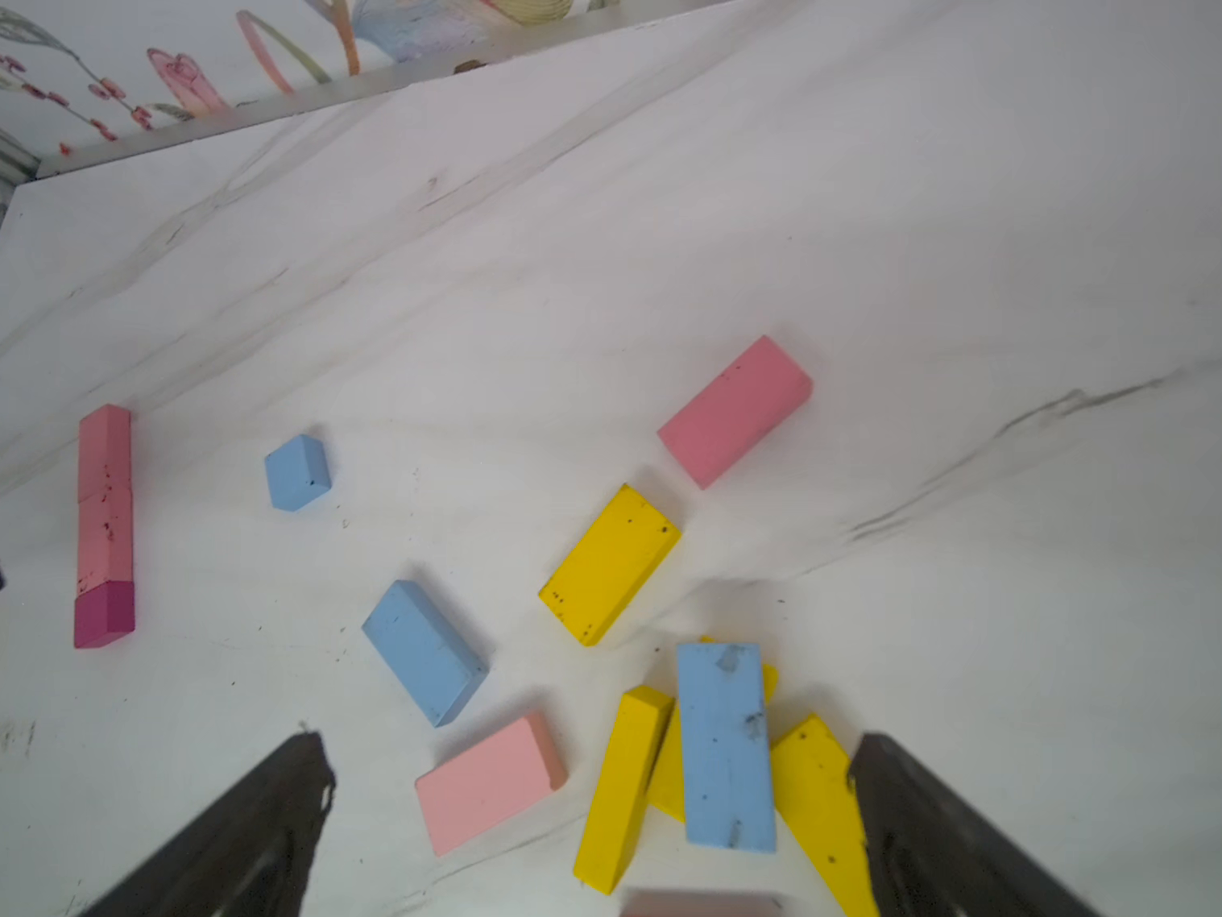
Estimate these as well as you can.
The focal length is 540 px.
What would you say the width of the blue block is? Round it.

0.03 m.

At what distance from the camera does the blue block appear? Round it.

0.18 m.

